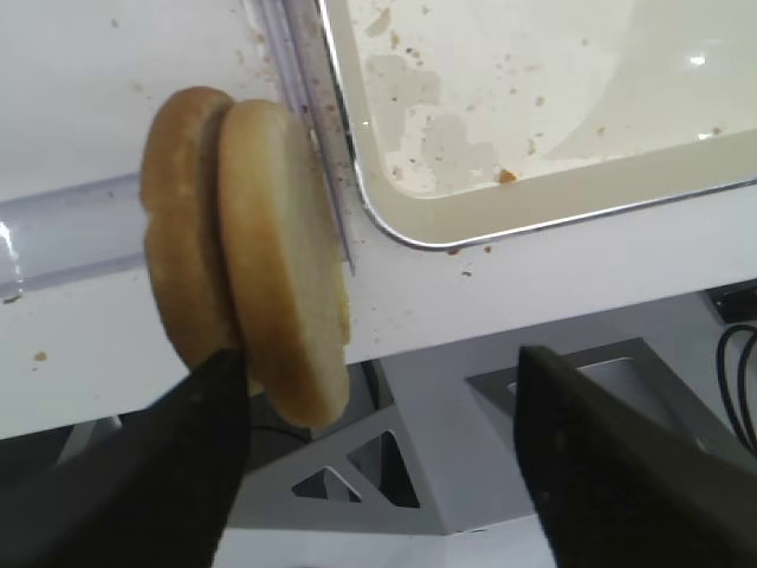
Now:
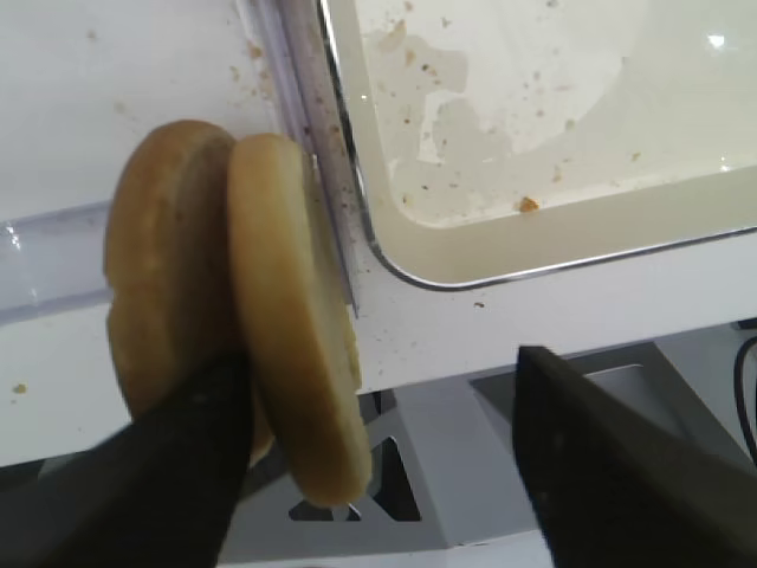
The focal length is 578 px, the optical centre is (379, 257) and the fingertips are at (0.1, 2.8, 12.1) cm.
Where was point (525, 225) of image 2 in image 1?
[504, 193]
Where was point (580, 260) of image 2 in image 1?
[557, 221]
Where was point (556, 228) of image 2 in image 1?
[533, 196]
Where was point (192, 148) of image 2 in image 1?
[210, 107]
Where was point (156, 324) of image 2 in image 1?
[190, 241]
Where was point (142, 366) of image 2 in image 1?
[177, 278]
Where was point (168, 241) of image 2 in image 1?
[195, 176]
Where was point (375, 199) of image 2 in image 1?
[367, 172]
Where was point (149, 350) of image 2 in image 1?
[183, 262]
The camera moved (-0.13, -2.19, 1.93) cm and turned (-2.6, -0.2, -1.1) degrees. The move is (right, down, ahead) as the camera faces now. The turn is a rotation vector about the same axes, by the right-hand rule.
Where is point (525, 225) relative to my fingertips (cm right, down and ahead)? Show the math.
In image 1: (504, 193)
Lens distortion: small
With the camera's turn undone = (504, 193) rotated by (2.6, 0.2, 1.1) degrees = (508, 169)
Shift in y = 169 - 225 = -56 px
Pixels from centre = 169 - 257 = -88 px
Depth = (focal length * move down - pixels from centre * move ahead) / shift = (578 * (-2.19) - (-88) * 1.93) / (-56) = (-1265.82 - (-169.84)) / (-56) = -1095.98 / (-56) = 19.6 cm
Right of the camera = (x - centre x) * depth / focal length = (525 - 379) * 19.6 / 578 = 5.0 cm
Down from the camera = (y - centre y) * depth / focal length = (225 - 257) * 19.6 / 578 = -1.1 cm
Offset = (right, down, depth) - fingertips = (5.0, -1.1, 19.6) - (0.1, 2.8, 12.1) = (4.9, -3.9, 7.5) cm
Is that point where the fingertips would close? no
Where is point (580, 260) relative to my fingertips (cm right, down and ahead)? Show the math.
In image 1: (557, 221)
Lens distortion: small
With the camera's turn undone = (557, 221) rotated by (2.6, 0.2, 1.1) degrees = (561, 198)
Shift in y = 198 - 260 = -62 px
Pixels from centre = 198 - 257 = -59 px
Depth = (focal length * move down - pixels from centre * move ahead) / shift = (578 * (-2.19) - (-59) * 1.93) / (-62) = (-1265.82 - (-113.87)) / (-62) = -1151.95 / (-62) = 18.6 cm
Right of the camera = (x - centre x) * depth / focal length = (580 - 379) * 18.6 / 578 = 6.5 cm
Down from the camera = (y - centre y) * depth / focal length = (260 - 257) * 18.6 / 578 = 0.1 cm
Offset = (right, down, depth) - fingertips = (6.5, 0.1, 18.6) - (0.1, 2.8, 12.1) = (6.4, -2.7, 6.5) cm
Is that point where the fingertips would close? no
